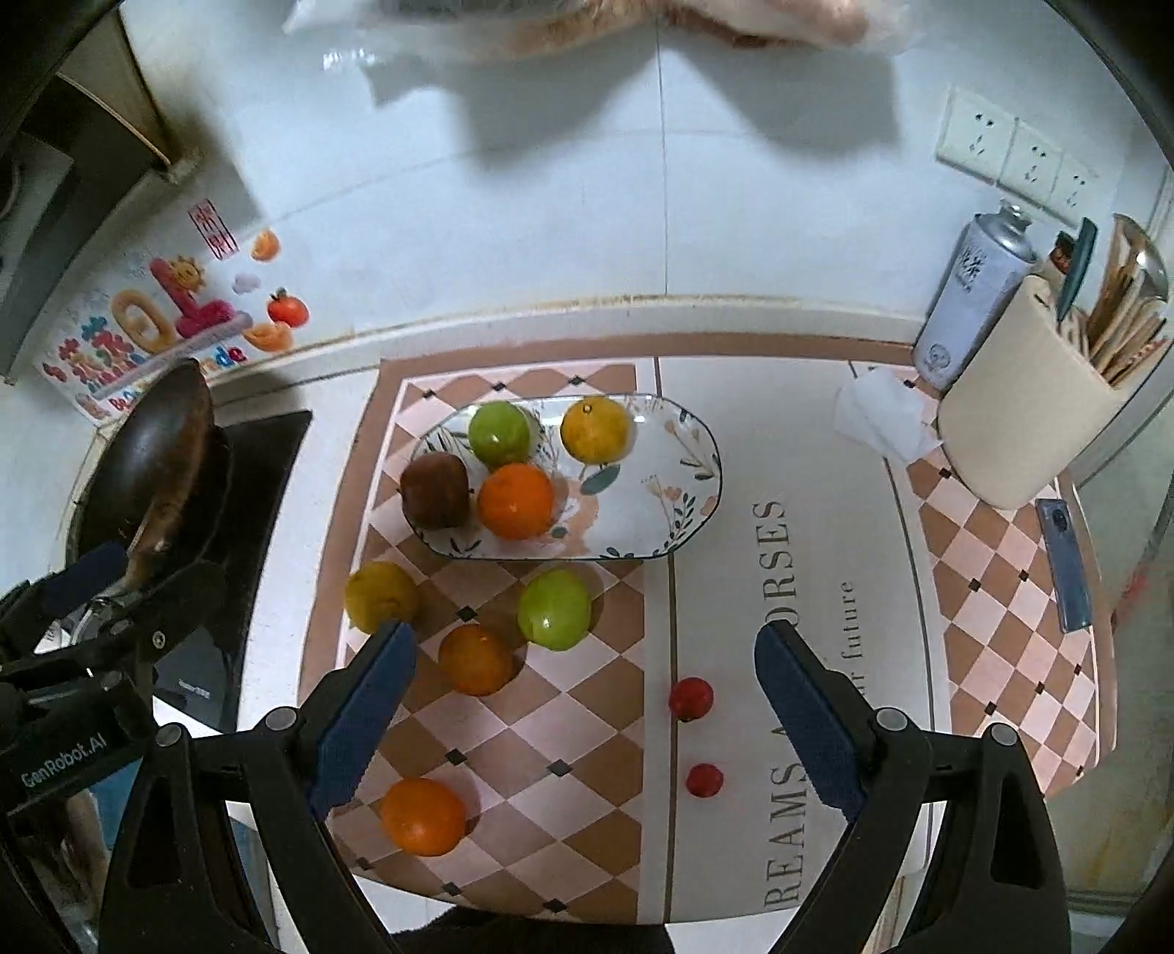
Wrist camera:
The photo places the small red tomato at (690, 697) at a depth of 28.6 centimeters.
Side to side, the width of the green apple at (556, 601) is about 5.1 centimeters.
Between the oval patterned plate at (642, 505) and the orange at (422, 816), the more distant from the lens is the oval patterned plate.
